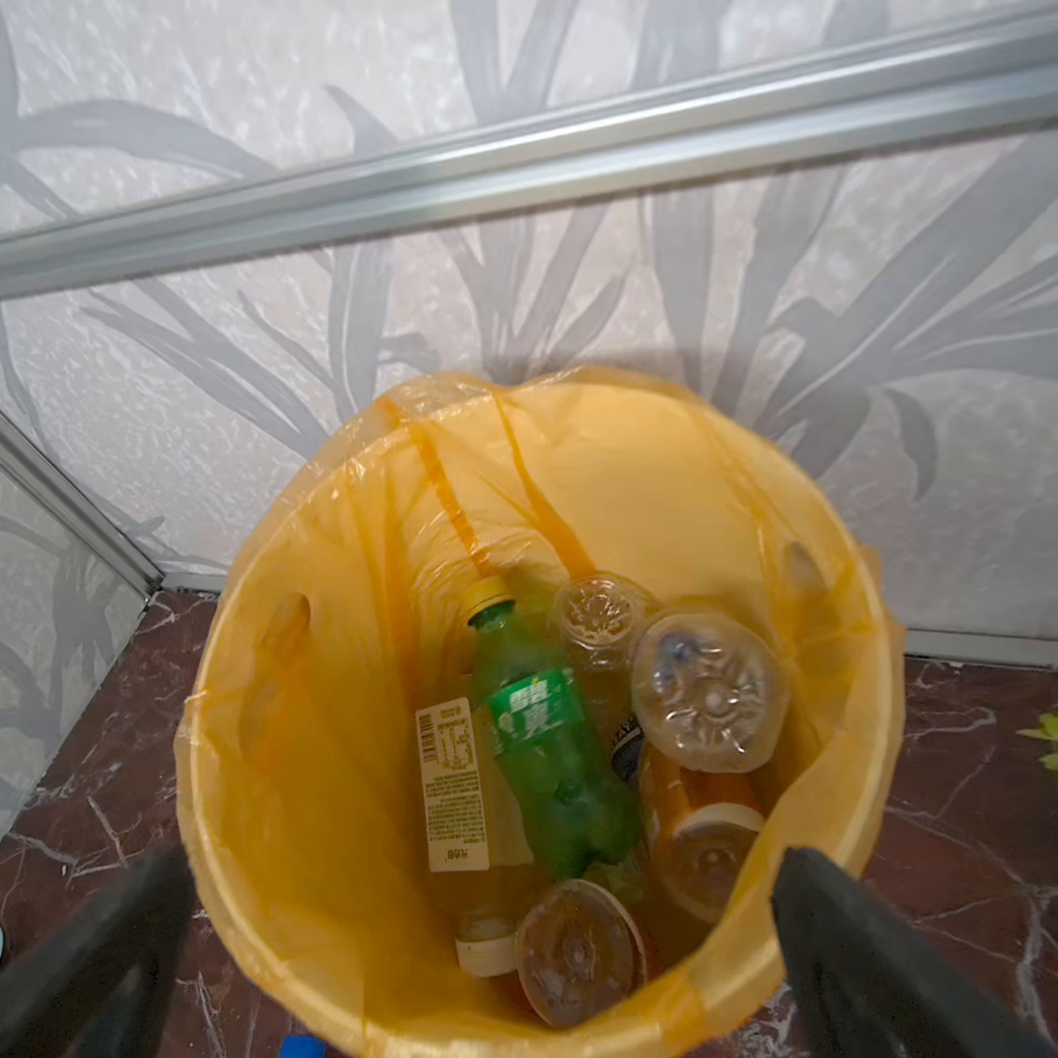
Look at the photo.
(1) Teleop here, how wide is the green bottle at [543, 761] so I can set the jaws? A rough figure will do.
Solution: 6 centimetres.
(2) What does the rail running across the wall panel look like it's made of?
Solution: Silver metal, likely aluminium
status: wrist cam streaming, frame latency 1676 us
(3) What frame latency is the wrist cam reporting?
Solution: The wrist cam reports a frame latency of 1676 us.
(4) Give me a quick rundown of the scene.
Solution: The camera looks down into a lined bin holding several discarded drink bottles, with dark gripper fingers at the lower left and right. The bin stands on a dark reddish marble-look floor. Behind it are pale panels with a grey leaf pattern and a metal rail.
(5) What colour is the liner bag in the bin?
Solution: Translucent yellow-orange
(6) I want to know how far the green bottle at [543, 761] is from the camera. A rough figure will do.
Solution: 33 centimetres.
